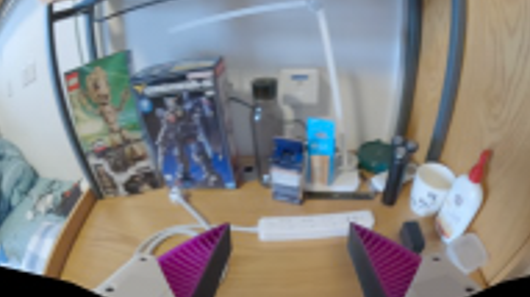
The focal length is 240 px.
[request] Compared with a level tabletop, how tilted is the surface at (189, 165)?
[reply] about 87°
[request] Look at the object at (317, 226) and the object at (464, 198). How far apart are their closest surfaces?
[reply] about 13 centimeters
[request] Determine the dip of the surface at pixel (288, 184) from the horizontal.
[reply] about 88°
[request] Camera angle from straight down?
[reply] about 57°
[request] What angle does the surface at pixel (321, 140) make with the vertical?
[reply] about 1°
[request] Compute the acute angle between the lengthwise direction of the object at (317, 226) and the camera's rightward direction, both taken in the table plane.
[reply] about 3°
